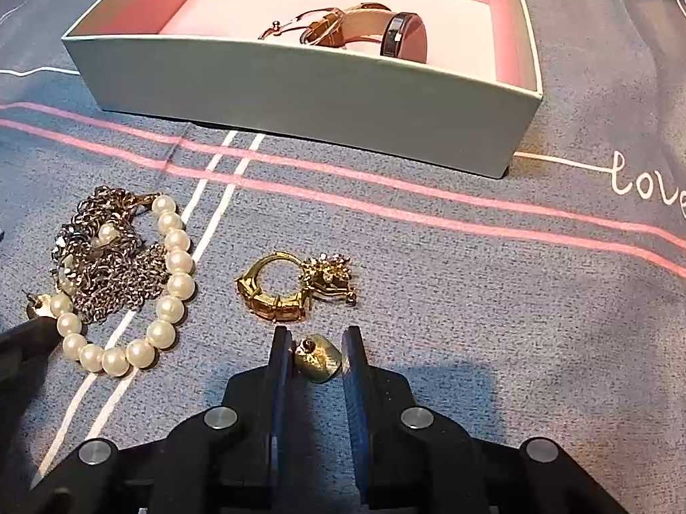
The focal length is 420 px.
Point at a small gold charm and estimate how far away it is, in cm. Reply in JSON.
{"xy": [316, 357], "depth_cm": 12.3}
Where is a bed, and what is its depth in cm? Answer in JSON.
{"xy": [549, 335], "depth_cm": 11.9}
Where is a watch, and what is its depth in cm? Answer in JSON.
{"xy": [405, 37], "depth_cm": 15.1}
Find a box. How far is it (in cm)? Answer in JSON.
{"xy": [302, 94], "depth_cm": 14.8}
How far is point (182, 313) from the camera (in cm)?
13.5
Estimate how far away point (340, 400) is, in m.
0.12
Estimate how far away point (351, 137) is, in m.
0.16
